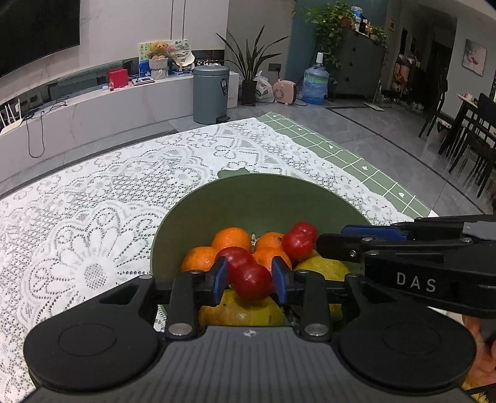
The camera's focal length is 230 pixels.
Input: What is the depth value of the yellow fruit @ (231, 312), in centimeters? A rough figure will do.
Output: approx. 15 cm
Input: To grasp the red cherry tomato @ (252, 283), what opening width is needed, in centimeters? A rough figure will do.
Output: approx. 3 cm
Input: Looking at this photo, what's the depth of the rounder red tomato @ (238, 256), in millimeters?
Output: approx. 173 mm
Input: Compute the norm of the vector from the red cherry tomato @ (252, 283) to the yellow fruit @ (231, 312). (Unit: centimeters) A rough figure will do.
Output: approx. 3 cm
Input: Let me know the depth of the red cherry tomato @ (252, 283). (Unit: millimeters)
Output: approx. 150 mm
